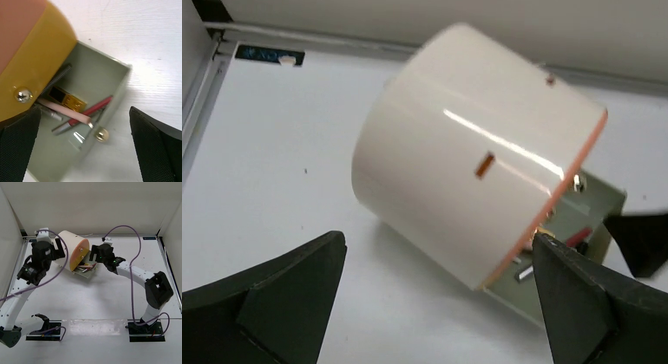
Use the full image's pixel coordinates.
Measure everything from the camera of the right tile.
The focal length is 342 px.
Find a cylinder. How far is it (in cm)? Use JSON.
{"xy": [437, 190], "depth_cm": 28.2}
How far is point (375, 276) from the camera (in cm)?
46.3
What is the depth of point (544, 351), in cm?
45.4
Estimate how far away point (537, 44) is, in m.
0.621
